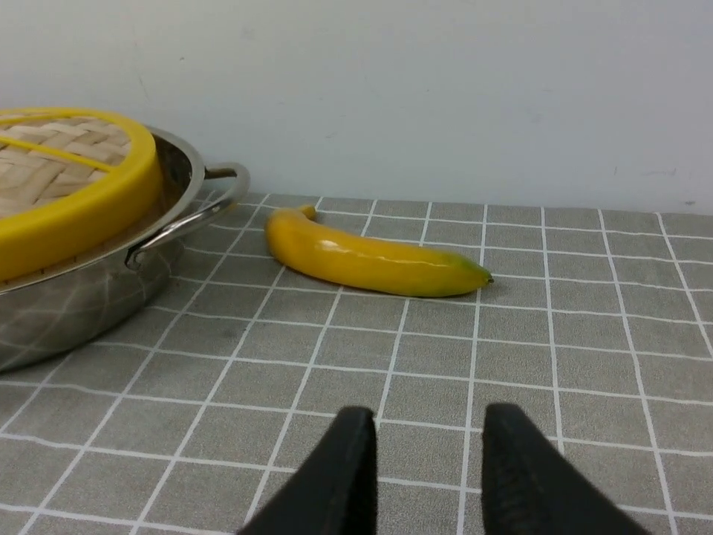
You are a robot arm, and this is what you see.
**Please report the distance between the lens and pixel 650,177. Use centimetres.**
55.4 cm

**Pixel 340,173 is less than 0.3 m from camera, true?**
no

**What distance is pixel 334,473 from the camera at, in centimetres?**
9.0 cm

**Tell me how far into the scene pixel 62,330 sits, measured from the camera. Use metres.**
0.394 m

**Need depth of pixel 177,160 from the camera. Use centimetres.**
49.6 cm

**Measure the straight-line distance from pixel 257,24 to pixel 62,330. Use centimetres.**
28.1 cm

